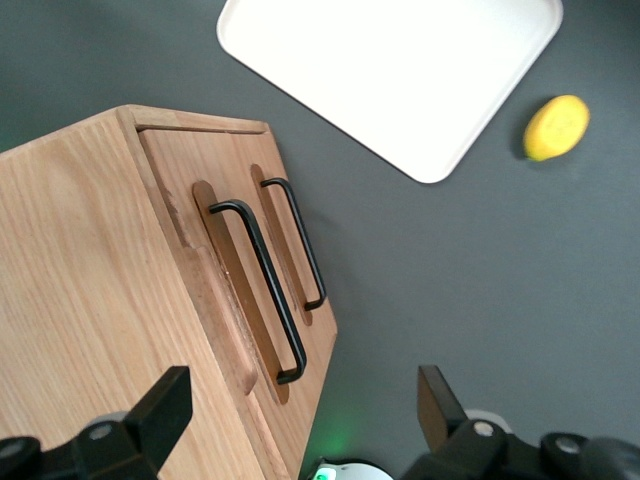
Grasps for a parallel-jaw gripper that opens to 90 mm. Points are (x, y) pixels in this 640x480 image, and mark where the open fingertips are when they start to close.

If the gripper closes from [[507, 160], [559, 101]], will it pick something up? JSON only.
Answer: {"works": false, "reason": "finger_hits_object"}

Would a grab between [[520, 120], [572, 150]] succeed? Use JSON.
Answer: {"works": true}

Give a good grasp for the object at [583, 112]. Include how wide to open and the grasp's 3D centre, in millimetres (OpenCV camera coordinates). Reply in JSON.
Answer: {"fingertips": [[519, 119], [580, 142]], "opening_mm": 81, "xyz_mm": [286, -139, 485]}

